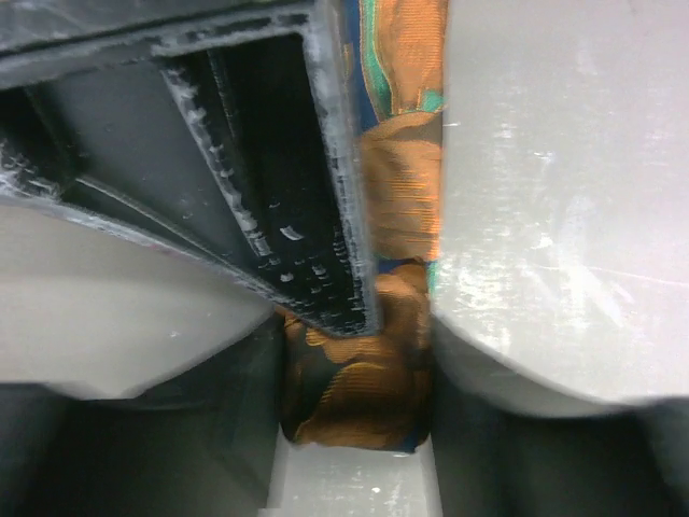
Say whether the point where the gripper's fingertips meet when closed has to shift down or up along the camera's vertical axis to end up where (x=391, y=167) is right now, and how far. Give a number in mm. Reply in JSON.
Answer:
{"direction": "up", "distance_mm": 44}

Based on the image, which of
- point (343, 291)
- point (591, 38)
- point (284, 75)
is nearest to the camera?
point (284, 75)

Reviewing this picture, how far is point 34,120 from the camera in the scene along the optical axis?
0.237 ft

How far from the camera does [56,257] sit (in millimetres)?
155

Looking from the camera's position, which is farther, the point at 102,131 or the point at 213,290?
the point at 213,290

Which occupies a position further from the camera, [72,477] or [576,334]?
[576,334]

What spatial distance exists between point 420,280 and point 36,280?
143mm

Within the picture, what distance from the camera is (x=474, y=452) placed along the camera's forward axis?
0.226 feet

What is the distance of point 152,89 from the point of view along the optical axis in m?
0.070

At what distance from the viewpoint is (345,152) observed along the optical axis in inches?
2.88

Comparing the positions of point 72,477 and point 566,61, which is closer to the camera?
point 72,477

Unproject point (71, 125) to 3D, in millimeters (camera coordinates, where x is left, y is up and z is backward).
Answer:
(50, 24, -74)

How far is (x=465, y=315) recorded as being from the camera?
0.500 feet

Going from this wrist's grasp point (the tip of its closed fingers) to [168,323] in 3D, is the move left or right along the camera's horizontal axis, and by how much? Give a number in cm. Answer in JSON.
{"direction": "left", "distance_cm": 6.9}

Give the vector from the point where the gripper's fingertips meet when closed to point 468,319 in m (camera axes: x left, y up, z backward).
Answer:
(-0.042, -0.003, -0.003)

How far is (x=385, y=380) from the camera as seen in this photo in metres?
0.111

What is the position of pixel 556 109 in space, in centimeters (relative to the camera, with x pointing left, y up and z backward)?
(-7.3, 5.3, -14.7)

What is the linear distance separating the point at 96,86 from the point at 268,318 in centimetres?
7.7

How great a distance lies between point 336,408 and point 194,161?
0.237 ft

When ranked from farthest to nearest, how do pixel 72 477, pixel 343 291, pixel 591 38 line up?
pixel 591 38 → pixel 343 291 → pixel 72 477

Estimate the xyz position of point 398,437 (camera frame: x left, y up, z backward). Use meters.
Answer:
(-0.013, -0.048, -0.112)

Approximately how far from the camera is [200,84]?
67 mm

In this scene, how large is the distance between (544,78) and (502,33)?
0.021m

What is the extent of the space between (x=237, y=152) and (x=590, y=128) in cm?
13.0

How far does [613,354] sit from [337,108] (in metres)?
0.143

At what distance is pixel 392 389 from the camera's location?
0.111 meters

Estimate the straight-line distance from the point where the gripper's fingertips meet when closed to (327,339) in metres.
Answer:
0.038
